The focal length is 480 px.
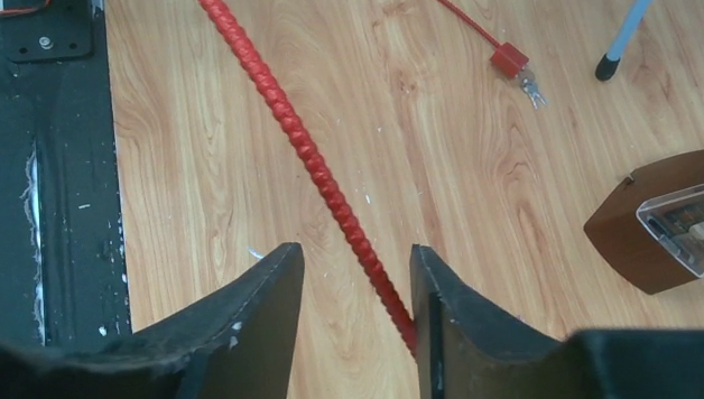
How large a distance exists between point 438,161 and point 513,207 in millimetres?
85

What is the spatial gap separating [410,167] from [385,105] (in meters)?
0.067

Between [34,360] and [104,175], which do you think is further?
[104,175]

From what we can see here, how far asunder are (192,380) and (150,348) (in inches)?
0.51

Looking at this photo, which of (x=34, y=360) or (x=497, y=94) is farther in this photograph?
(x=497, y=94)

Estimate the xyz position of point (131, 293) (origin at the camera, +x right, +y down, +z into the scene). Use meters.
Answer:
(-0.179, 0.076, 0.398)

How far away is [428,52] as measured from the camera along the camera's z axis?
19.33 inches

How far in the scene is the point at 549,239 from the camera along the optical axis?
453 millimetres

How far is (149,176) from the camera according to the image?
1.393 ft

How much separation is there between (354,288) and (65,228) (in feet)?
0.806

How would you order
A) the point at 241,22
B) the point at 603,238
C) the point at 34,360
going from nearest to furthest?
the point at 34,360 → the point at 603,238 → the point at 241,22

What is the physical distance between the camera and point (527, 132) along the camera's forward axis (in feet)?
1.575

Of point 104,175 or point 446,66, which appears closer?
point 104,175

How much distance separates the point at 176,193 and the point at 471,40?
1.085 feet

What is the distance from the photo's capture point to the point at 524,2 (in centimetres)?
52.2

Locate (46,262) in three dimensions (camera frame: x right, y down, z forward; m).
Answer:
(-0.246, 0.051, 0.396)

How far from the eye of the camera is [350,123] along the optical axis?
0.460 m

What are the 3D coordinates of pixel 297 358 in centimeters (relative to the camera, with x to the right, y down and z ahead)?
(-4.4, 13.1, 39.9)

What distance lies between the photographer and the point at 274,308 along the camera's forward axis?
0.108 m

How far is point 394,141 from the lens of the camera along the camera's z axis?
46.0cm

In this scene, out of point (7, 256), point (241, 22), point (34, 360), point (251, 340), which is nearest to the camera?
point (34, 360)

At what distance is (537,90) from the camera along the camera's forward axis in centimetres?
49.4

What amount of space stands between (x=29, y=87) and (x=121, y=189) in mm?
124
